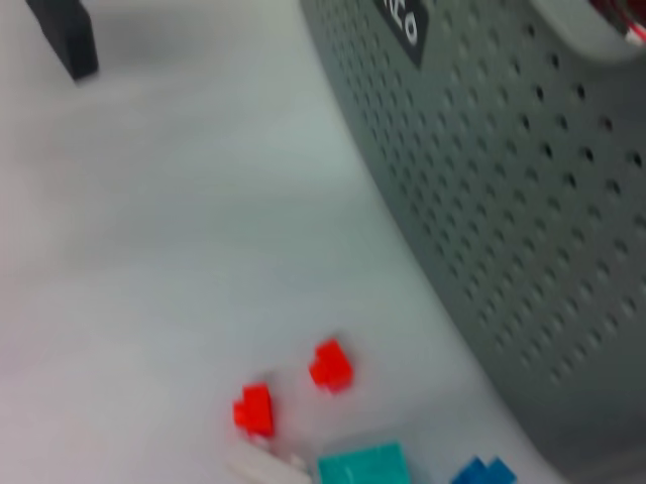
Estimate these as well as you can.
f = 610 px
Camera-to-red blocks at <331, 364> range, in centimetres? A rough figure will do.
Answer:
24 cm
